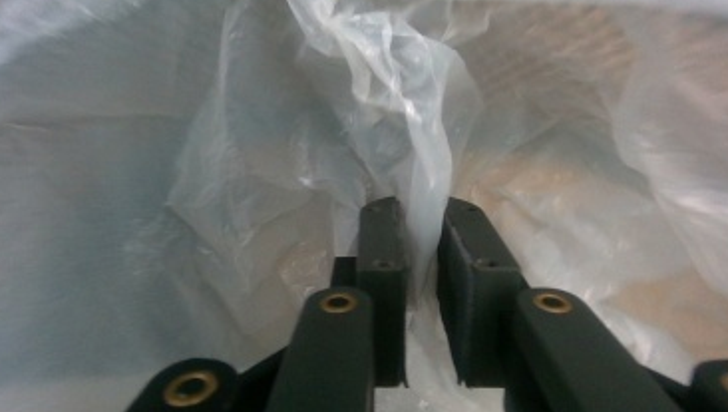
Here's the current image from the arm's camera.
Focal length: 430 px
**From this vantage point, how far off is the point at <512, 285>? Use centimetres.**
8.1 cm

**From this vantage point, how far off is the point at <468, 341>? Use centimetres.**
8.4 cm

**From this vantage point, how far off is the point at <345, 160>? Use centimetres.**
18.5 cm

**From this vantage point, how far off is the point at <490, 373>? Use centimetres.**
8.6 cm

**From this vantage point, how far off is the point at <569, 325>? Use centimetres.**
6.9 cm

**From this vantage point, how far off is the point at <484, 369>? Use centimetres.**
8.5 cm

